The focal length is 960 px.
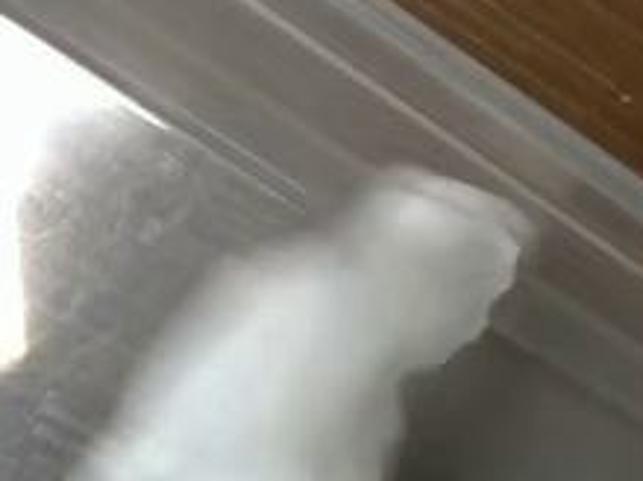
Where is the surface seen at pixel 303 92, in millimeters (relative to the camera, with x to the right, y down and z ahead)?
(-3, -32, 217)

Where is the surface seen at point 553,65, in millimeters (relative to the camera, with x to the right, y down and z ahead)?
(55, -42, 225)

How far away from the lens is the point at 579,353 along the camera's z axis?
21.0 centimetres

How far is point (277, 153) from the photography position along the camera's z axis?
8.49 inches

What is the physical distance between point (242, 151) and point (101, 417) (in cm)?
6.3

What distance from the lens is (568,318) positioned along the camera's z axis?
0.686ft

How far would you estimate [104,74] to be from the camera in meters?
0.219

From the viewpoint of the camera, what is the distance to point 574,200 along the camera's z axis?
22.0cm

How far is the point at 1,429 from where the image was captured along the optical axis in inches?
8.21

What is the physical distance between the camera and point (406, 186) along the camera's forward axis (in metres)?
0.211

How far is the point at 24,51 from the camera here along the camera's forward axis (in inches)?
8.65

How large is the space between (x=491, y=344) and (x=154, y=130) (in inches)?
3.36

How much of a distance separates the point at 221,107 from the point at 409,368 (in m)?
0.068

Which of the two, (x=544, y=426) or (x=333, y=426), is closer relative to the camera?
(x=333, y=426)

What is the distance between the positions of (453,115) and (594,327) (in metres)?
0.058

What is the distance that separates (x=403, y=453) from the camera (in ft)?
0.684

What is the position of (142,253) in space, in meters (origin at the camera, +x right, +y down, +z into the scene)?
(-0.036, 0.003, 0.214)

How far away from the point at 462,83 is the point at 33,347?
0.355 ft

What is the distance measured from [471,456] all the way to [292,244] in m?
0.060
